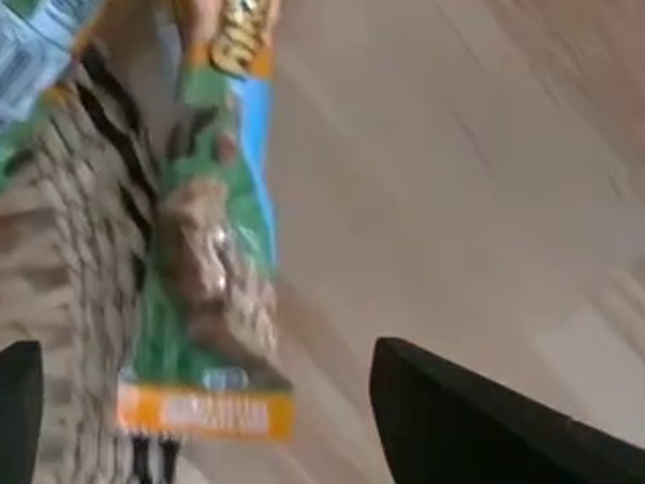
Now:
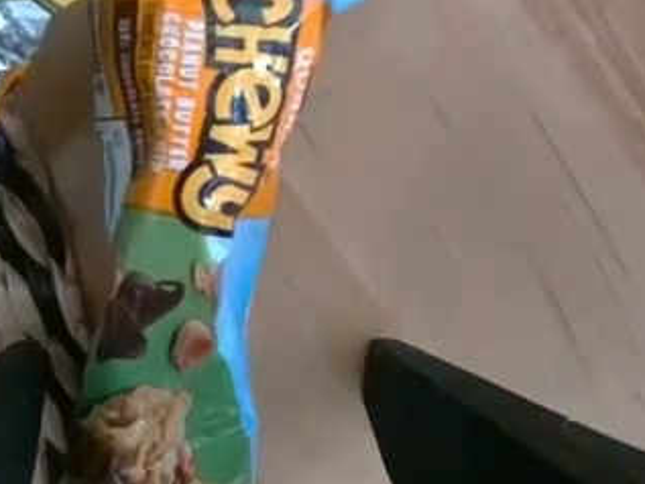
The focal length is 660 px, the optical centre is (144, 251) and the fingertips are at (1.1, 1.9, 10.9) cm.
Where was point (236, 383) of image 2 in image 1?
[257, 185]
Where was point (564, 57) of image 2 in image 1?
out of view
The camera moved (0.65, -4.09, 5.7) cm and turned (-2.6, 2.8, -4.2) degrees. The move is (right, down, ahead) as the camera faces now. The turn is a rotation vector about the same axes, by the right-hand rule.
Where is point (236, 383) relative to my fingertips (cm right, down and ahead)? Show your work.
In image 1: (257, 185)
Lens distortion: small
With the camera's turn undone = (257, 185) rotated by (2.6, -2.8, 4.2) degrees = (230, 162)
Shift in y = 162 - 383 = -221 px
Pixels from centre = 162 - 251 = -89 px
Depth = (focal length · move down - pixels from centre · move ahead) / shift = (660 · (-4.09) - (-89) · 5.7) / (-221) = (-2699.4 - (-507.3)) / (-221) = -2192.1 / (-221) = 9.9 cm
Right of the camera = (x - centre x) · depth / focal length = (236 - 144) · 9.9 / 660 = 1.4 cm
Down from the camera = (y - centre y) · depth / focal length = (383 - 251) · 9.9 / 660 = 2.0 cm
From the fingertips = (right, down, depth) - fingertips = (1.4, 2.0, 9.9) - (1.1, 1.9, 10.9) = (0.3, 0.1, -1.0) cm
Between the fingers? yes
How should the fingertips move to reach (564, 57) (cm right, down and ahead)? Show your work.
In image 1: out of view, so can't triangulate
Depth ≈ 9.9 cm
Right of the camera = (x - centre x) · depth / focal length = (564 - 144) · 9.9 / 660 = 6.3 cm
Down from the camera = (y - centre y) · depth / focal length = (57 - 251) · 9.9 / 660 = -2.9 cm
From the fingertips = (right, down, depth) - fingertips = (6.3, -2.9, 9.9) - (1.1, 1.9, 10.9) = (5.2, -4.8, -1.0) cm
Between the fingers? no
